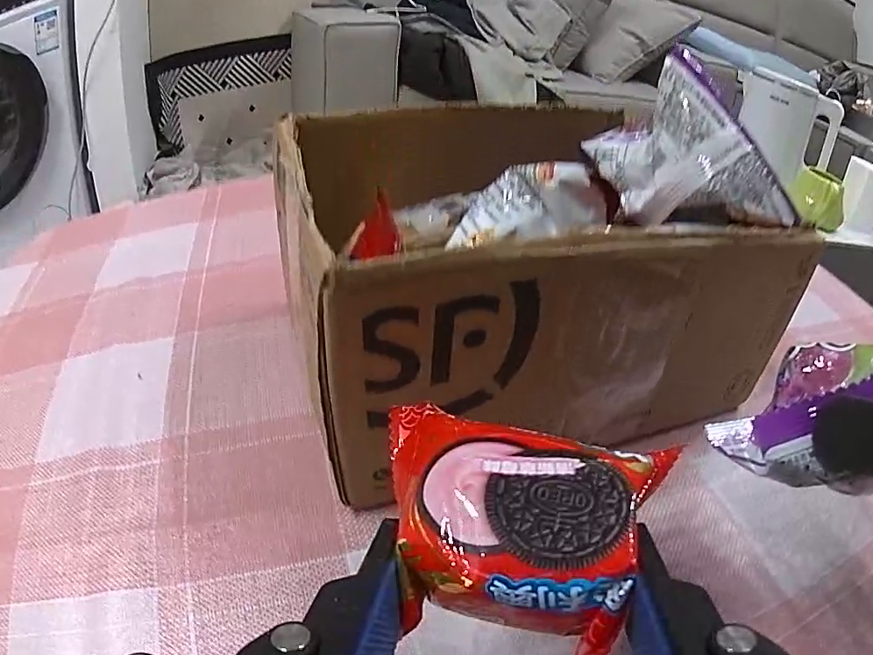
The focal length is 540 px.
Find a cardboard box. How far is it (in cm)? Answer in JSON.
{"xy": [623, 334], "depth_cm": 21.6}
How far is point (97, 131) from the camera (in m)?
1.182
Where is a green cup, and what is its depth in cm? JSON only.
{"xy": [818, 195], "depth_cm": 94.2}
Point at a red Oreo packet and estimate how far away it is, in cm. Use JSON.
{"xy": [516, 528], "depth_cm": 11.5}
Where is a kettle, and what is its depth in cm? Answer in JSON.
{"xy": [779, 112], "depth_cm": 100.2}
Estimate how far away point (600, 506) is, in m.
0.116
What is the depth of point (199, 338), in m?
0.300
